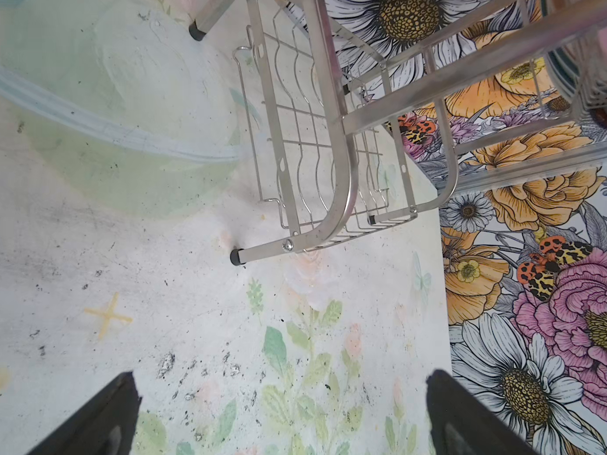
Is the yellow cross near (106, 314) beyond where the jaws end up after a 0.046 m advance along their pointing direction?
yep

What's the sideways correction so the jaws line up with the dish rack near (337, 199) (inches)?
1.5 in to the right

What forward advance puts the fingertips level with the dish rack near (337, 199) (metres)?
~0.130 m

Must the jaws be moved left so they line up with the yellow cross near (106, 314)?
yep

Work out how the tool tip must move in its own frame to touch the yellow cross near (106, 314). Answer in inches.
5.0 in to the left / 2.5 in down / 4.0 in forward

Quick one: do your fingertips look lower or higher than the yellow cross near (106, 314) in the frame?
lower

